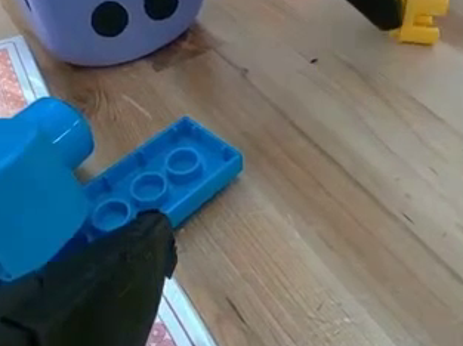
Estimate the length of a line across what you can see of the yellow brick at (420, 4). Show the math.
Actual size ≈ 2.3 cm
Edge pixels: (401, 2), (449, 8)
Size in the image = √((449 − 401)² + (8 − 2)²) = 48 px
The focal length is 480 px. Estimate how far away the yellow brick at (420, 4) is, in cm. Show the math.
Distance = focal length × actual size ÷ size in the image = 480 × 2.3 ÷ 48 = 23.0 cm
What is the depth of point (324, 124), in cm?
21.1
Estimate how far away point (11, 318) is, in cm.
6.0
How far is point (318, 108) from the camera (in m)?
0.217
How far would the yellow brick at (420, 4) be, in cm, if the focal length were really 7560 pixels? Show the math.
Distance = focal length × actual size ÷ size in the image = 7560 × 2.3 ÷ 48 = 362.2 cm
